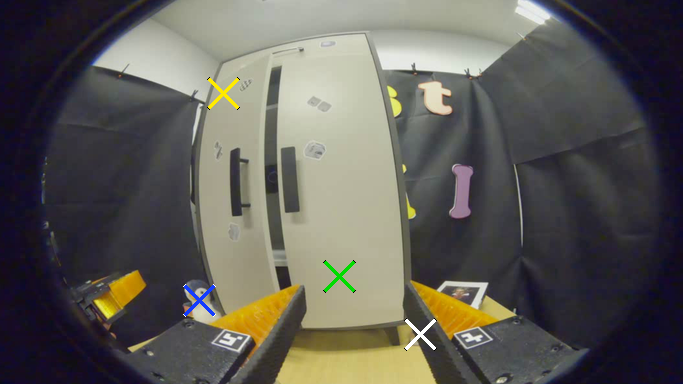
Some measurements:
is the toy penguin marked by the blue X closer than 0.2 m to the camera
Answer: no
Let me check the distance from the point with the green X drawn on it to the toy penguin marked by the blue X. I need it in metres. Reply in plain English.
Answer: Just about 0.372 m.
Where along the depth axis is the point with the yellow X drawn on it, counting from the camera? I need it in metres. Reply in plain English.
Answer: 0.449 m.
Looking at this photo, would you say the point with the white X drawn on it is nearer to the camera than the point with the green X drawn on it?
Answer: yes
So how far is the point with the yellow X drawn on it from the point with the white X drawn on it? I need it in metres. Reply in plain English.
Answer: Roughly 0.664 m.
